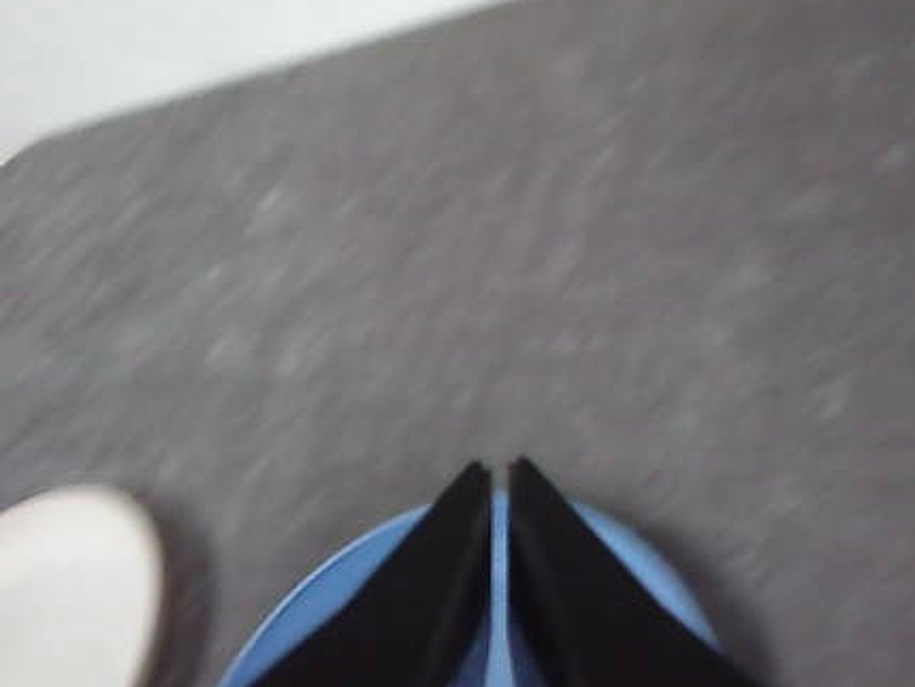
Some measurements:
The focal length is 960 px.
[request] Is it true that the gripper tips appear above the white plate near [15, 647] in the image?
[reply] Yes.
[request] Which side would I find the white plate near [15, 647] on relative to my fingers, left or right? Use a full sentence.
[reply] To center on the white plate near [15, 647], the arm must translate left.
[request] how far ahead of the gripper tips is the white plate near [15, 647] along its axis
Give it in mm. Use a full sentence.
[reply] The remaining forward travel before the fingers are even with the white plate near [15, 647] is 252 mm.
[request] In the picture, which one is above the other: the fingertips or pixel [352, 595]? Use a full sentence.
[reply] In the picture, the fingertips are above pixel [352, 595].
